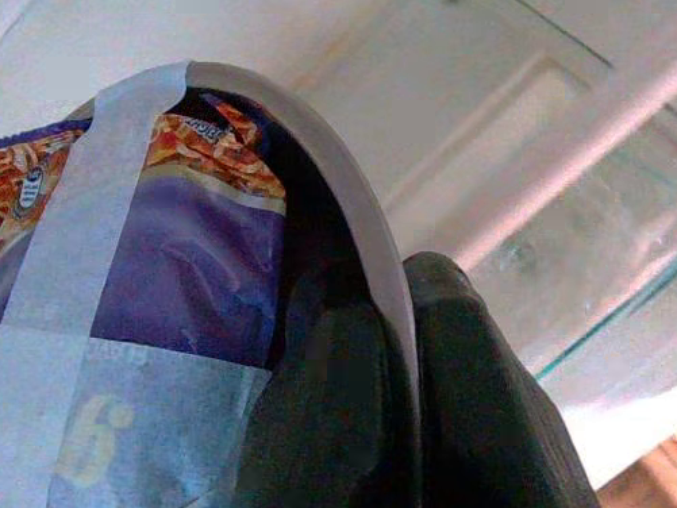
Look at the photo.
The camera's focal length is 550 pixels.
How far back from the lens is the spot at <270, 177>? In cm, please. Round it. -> 11 cm
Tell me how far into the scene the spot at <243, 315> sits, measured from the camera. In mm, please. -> 102 mm
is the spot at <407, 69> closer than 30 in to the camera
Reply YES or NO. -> YES
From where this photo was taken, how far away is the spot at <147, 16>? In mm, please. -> 277 mm
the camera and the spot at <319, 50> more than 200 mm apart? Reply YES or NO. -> YES
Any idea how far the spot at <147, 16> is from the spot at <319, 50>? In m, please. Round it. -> 0.12 m
